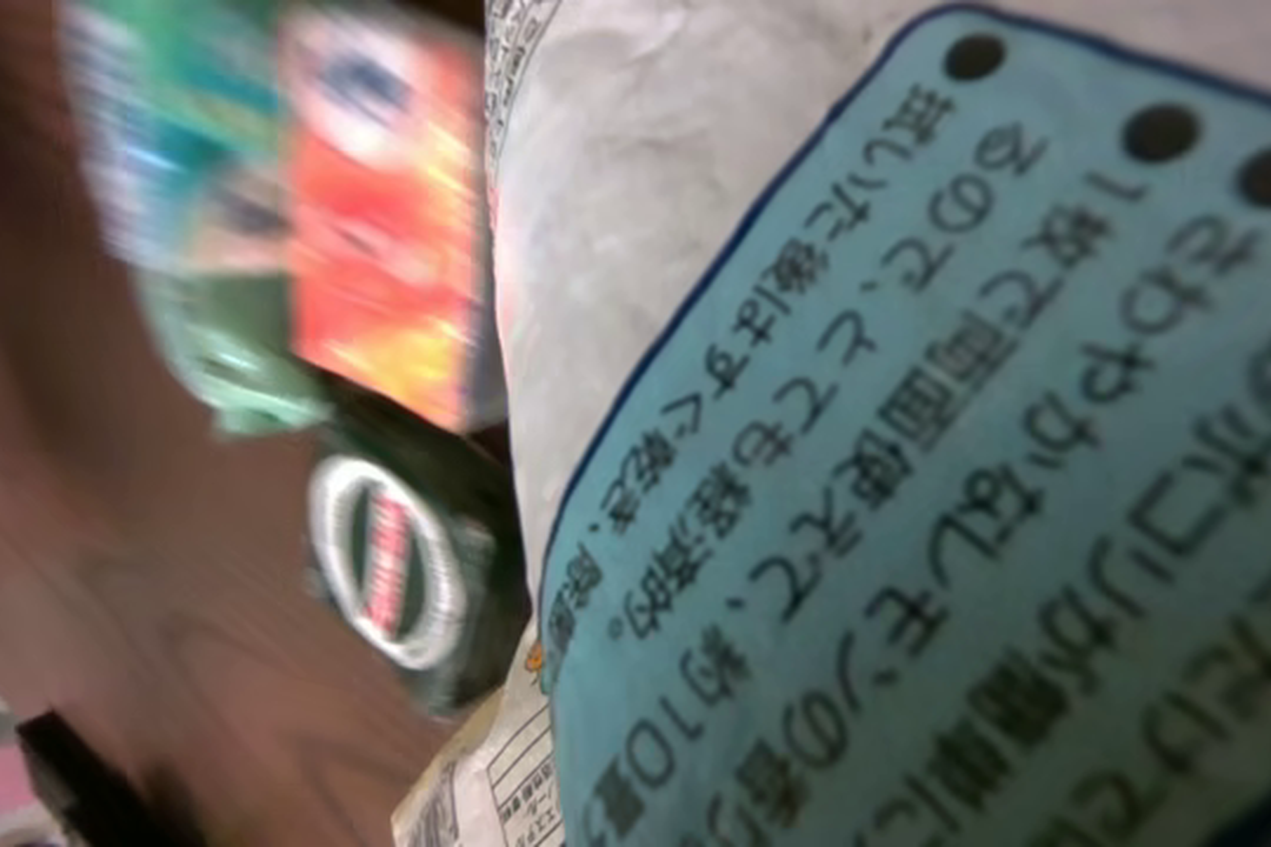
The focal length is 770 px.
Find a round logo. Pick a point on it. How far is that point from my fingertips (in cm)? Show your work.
Where the fingertips would meet: at (721, 700), depth ≈ 9.5 cm
Round logo: at (387, 561), depth ≈ 18.7 cm
Ahead = object depth − fingertip depth = 18.7 − 9.5 = 9.2 cm
Right of the fingertips ≈ -8.2 cm
Down from the fingertips ≈ 0.0 cm
Total distance = √(ahead² + right² + down²) = √(9.2² + (-8.2)² + 0.0²) = 12.3 cm
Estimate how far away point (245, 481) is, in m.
0.269
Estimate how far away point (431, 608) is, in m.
0.180
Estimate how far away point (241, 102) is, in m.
0.146
